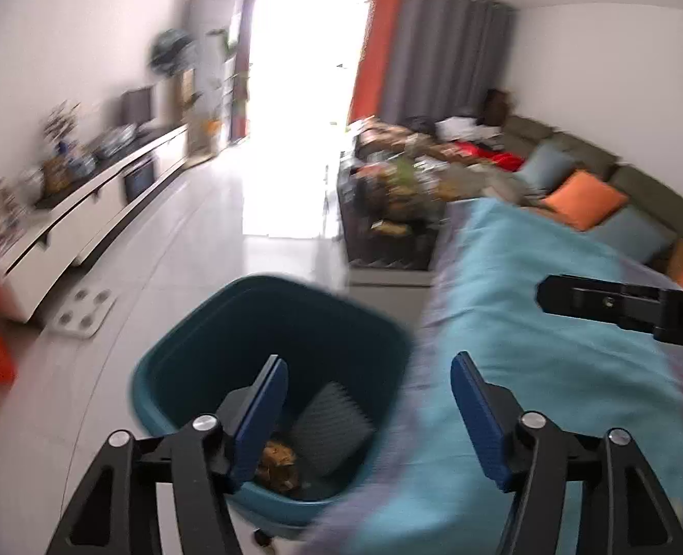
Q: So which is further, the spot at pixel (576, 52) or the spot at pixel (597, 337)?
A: The spot at pixel (576, 52), by depth.
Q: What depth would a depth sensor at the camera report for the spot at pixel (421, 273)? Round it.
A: 85cm from the camera.
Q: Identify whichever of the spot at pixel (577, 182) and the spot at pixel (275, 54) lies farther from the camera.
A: The spot at pixel (275, 54), it's more distant.
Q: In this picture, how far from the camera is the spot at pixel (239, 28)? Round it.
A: The camera is 236cm from the spot at pixel (239, 28).
